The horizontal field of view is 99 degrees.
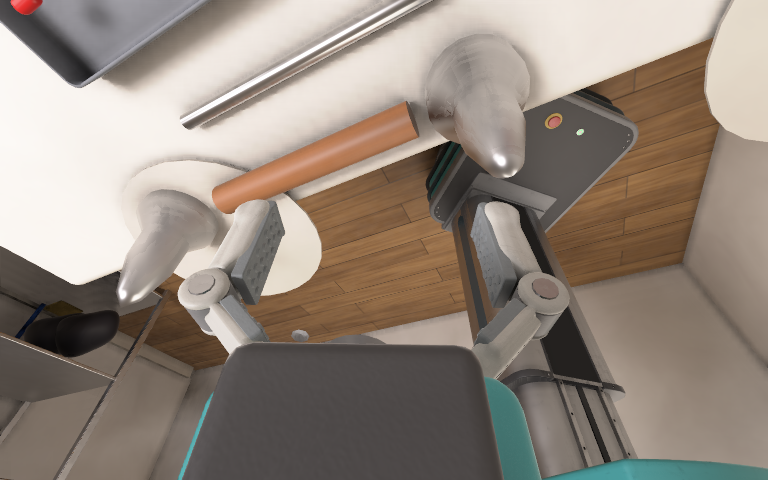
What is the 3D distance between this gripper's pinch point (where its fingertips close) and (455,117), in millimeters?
180

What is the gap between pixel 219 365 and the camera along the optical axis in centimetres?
286.4

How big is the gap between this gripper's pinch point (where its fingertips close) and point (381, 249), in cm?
164.8

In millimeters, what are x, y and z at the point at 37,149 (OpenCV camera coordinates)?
(-387, -101, 365)

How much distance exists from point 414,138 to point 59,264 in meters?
0.585

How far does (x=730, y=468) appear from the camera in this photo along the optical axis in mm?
399

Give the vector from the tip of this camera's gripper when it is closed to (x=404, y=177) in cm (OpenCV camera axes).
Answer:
(9.2, -26.5, 131.3)

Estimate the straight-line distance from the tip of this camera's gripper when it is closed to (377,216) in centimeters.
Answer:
148.3

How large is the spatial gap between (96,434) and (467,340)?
8.368ft

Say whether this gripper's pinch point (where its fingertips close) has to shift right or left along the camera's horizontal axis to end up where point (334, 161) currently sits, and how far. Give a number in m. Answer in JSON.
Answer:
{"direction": "left", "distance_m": 0.047}

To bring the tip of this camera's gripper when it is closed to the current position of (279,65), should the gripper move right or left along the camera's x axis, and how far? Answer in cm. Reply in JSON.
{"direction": "left", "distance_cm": 8.9}

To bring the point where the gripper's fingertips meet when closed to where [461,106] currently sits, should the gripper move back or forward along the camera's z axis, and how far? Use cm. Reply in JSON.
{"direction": "forward", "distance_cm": 13.4}

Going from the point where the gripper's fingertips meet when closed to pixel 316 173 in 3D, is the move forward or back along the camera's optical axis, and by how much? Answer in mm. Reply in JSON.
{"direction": "forward", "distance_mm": 220}

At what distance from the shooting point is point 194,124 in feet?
1.066

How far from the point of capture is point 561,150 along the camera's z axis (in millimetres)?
1028

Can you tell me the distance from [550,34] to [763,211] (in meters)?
1.503

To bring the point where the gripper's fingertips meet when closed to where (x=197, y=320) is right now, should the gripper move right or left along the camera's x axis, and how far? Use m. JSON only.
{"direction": "left", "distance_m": 0.049}

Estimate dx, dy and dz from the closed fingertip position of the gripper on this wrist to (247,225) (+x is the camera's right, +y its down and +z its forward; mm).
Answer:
(-41, 4, -16)

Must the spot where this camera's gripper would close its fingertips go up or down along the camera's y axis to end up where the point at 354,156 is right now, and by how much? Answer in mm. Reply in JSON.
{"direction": "up", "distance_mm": 74}

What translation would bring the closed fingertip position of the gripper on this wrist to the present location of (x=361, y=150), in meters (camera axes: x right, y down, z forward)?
(-0.020, -0.079, 0.199)
